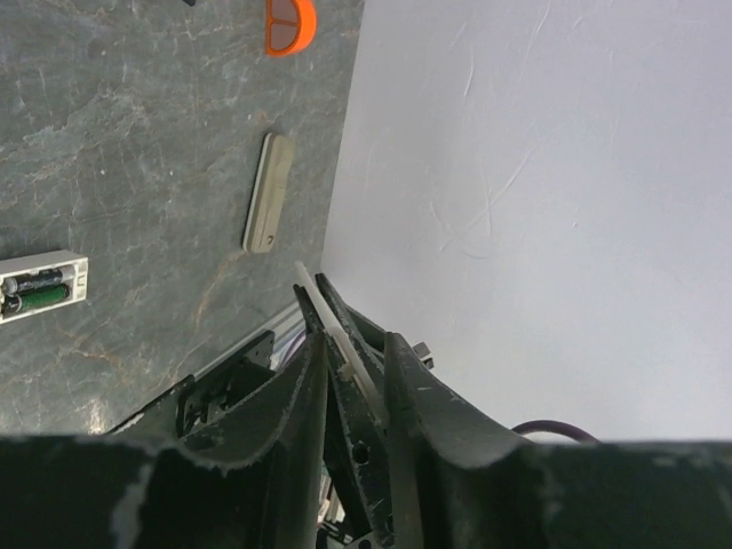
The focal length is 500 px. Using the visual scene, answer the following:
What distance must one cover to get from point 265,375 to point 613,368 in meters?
0.535

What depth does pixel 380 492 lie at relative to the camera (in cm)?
22.0

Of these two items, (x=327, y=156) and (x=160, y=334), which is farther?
(x=327, y=156)

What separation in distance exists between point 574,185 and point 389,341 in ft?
2.190

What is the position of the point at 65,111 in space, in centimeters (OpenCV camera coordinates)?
(-18.1, -9.8, 29.4)

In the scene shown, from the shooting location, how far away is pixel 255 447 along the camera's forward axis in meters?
0.067

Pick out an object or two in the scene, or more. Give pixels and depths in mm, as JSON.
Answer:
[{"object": "batteries", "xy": [39, 295], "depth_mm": 286}]

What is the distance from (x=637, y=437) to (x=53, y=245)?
83.8cm

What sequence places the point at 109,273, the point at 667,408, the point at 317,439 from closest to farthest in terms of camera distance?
the point at 317,439
the point at 109,273
the point at 667,408

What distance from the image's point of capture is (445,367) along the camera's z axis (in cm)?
84.9

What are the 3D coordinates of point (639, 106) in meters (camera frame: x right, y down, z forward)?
(0.368, -0.225, 0.663)

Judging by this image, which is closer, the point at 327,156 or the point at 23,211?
the point at 23,211

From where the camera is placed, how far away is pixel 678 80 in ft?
2.110

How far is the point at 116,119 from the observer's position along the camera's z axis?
332mm

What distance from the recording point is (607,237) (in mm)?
719

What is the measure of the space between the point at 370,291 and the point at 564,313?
314mm

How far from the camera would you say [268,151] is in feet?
1.723

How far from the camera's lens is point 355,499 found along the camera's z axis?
0.796ft
